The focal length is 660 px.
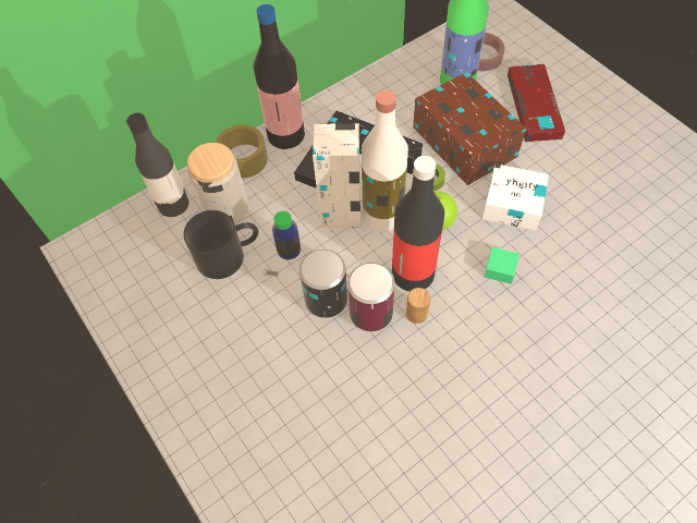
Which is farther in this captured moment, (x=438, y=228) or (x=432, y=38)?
(x=432, y=38)

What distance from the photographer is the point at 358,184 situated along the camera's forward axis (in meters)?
1.105

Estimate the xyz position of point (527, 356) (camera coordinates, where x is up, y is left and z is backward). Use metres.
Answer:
(-0.156, -0.292, -1.076)

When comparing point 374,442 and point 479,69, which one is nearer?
point 374,442

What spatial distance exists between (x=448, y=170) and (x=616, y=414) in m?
0.534

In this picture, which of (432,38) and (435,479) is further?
(432,38)

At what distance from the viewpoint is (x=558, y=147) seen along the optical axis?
1.297 m

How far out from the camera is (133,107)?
1.576 metres

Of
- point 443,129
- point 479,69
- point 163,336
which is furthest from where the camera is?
point 479,69

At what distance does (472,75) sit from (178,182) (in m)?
0.628

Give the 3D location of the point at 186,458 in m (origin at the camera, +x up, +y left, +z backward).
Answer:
(-0.301, 0.248, -1.009)

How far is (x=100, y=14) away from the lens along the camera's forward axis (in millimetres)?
1357

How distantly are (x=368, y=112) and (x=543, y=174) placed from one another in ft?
1.253

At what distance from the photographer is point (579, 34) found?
241.7cm

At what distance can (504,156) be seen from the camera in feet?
4.107

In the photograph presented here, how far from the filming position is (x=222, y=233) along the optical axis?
119.5 centimetres

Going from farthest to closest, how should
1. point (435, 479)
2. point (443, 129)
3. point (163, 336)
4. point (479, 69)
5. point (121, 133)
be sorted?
point (121, 133) > point (479, 69) > point (443, 129) > point (163, 336) > point (435, 479)

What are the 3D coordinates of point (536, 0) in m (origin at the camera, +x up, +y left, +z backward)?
(0.997, -0.718, -2.519)

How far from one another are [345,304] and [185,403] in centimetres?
30.7

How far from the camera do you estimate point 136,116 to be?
1.061 meters

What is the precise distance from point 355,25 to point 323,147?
93.7cm

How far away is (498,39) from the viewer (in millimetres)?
1423

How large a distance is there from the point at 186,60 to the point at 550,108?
850 mm
